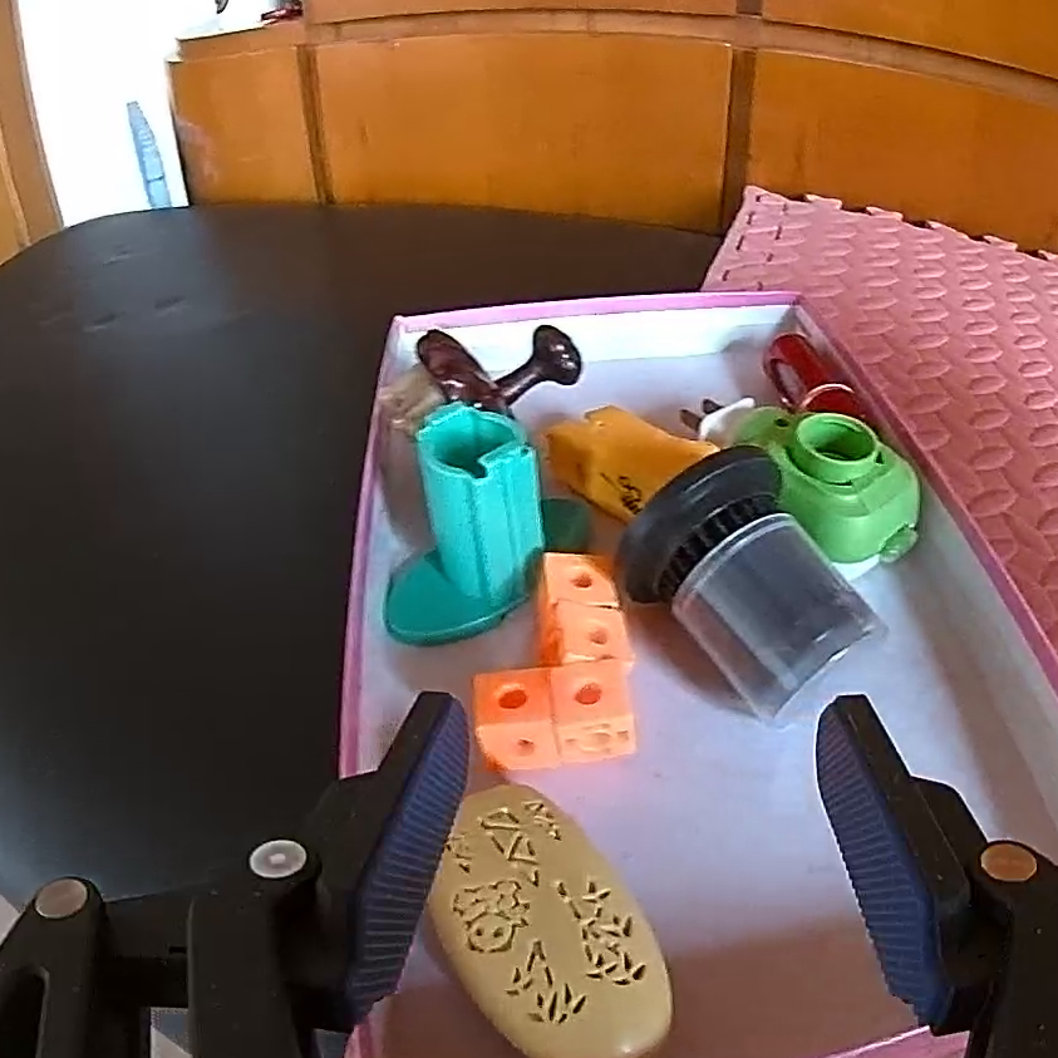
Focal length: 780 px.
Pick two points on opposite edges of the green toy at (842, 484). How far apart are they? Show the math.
Real span ≈ 6.8 cm
Edge pixels: (770, 407), (906, 551)
Span in pixels = √((906 − 770)² + (551 − 407)²) = 198 px
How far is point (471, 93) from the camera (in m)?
0.556
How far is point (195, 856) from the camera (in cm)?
19.5
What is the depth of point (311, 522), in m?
0.309
